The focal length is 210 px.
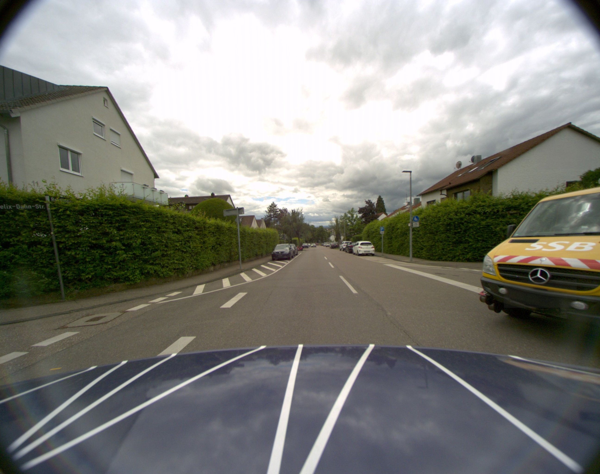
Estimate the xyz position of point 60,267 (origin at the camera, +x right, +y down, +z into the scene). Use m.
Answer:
(-6.62, 0.77, 5.80)

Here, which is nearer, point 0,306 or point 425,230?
point 0,306

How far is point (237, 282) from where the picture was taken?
9042 millimetres

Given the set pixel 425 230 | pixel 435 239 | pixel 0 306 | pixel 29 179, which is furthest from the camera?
pixel 425 230

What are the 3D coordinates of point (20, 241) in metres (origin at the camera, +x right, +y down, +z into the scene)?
(-7.66, 0.05, 5.75)

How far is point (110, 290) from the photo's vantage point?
21.8 ft

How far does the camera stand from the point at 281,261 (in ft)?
63.2

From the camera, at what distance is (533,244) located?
3.70m

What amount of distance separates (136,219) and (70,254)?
6.72ft

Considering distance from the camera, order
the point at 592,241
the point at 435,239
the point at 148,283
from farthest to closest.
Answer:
the point at 435,239 → the point at 148,283 → the point at 592,241

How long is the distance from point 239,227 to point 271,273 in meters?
5.80

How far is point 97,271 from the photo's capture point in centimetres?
635

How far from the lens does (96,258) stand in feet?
20.5

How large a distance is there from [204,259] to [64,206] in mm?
5471

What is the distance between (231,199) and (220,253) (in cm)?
3382

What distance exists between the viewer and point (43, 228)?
553 cm

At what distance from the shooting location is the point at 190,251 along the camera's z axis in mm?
9853

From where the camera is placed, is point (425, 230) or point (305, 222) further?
point (305, 222)

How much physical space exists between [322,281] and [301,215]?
131ft

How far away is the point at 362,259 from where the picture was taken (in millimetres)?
19273

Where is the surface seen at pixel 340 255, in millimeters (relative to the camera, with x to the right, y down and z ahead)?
(4757, 1898, 25484)

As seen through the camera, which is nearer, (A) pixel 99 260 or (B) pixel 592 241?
(B) pixel 592 241

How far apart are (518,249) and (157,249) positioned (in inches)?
400
